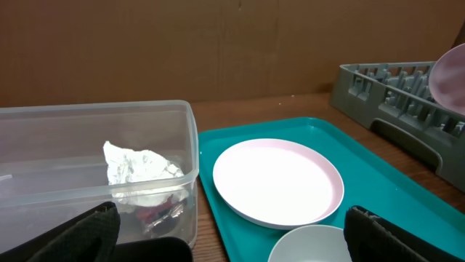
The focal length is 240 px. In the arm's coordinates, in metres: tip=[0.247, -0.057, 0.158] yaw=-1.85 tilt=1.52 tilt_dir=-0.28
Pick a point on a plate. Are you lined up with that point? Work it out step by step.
Plate: at (278, 181)
Where the gripper would land if lowered vertically: below the picture
Gap right in the picture ≈ 0.077 m
Gap up in the picture ≈ 0.210 m
Picture right, in the arm's axes = (cos(yaw), sin(yaw)) = (cos(-1.85), sin(-1.85)) = (-0.276, -0.961)
Picture up, in the arm's axes = (-sin(yaw), cos(yaw)) = (0.961, -0.276)
Move = gap right * picture right + gap up * picture up = 0.077 * (-0.276, -0.961) + 0.210 * (0.961, -0.276) = (0.181, -0.132) m
Target = tip + move = (0.247, -0.057) + (0.181, -0.132) = (0.428, -0.189) m
Distance to move = sqrt(0.181^2 + (-0.132)^2) = 0.224 m
Lined up (within 0.02 m)? 0.224 >= 0.02, so no
